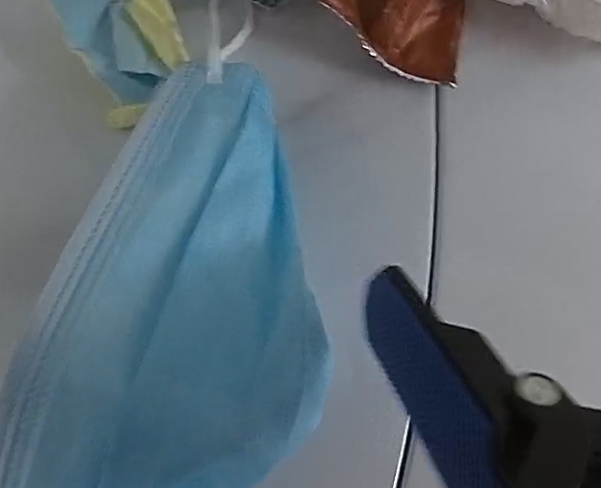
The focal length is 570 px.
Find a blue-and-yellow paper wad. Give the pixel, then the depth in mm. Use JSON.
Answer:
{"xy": [125, 36], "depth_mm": 165}

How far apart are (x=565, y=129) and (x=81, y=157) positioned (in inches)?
6.35

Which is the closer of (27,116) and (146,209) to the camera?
(146,209)

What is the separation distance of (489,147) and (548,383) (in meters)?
0.101

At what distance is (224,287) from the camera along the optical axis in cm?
12.2

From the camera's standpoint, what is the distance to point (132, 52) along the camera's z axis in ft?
0.539

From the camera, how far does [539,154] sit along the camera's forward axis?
0.556 ft

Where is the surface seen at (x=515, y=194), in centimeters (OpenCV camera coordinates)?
(6.7, -1.2, 16.6)

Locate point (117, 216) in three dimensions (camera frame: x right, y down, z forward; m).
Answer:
(-0.040, -0.006, 0.120)

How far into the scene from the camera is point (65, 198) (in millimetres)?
167

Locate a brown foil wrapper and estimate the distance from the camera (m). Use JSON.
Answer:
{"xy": [409, 8], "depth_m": 0.173}

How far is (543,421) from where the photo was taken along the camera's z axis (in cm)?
7.7

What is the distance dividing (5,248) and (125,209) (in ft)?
0.224

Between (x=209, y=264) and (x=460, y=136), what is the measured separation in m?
0.094

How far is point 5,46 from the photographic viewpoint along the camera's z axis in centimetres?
18.8

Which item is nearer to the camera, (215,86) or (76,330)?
(76,330)

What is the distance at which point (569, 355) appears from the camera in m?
0.151

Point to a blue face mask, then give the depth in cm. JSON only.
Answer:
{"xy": [171, 355], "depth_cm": 11.2}

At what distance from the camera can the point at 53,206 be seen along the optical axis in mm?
167
